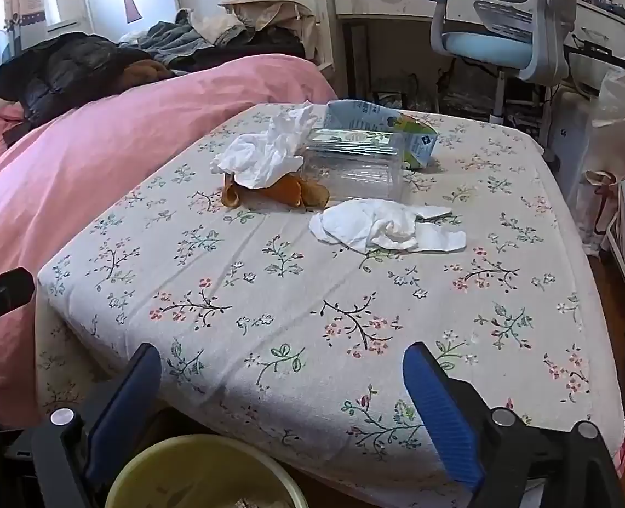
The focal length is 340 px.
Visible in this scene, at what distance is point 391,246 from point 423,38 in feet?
5.308

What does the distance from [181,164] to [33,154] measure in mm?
329

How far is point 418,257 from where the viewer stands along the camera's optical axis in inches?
9.79

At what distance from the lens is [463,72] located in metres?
1.310

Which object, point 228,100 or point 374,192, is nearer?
point 374,192

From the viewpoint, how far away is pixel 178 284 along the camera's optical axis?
0.781ft

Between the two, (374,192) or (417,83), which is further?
(417,83)

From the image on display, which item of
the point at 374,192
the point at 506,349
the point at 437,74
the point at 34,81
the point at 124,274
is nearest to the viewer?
the point at 506,349

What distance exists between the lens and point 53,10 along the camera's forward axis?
973 mm

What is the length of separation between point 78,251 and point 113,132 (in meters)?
0.248

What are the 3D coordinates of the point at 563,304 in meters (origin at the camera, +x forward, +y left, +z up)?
(0.191, -0.182, -0.035)

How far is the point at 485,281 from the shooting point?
0.221 meters

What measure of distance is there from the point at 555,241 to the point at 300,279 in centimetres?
22.7

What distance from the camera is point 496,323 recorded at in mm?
191

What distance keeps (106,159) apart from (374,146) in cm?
34.5

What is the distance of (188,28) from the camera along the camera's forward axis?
950 millimetres

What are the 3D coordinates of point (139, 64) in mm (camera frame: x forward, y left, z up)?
(827, 520, 595)

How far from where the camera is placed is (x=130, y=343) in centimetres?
20.9

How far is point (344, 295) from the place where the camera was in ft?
0.736

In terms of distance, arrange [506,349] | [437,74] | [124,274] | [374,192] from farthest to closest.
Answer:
[437,74], [374,192], [124,274], [506,349]

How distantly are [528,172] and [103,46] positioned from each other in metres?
1.139

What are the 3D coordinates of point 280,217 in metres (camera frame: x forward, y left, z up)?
(0.301, 0.028, 0.032)
